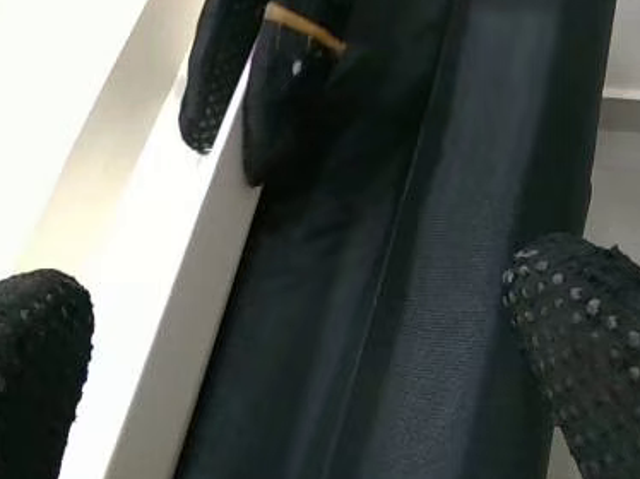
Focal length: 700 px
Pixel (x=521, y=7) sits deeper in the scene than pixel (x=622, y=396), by 6.8 inches.
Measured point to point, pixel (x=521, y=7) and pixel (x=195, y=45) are 4.5 inches apart.
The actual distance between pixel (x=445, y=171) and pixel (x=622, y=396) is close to 6.1 inches.
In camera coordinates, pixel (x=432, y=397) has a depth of 7.6 inches.
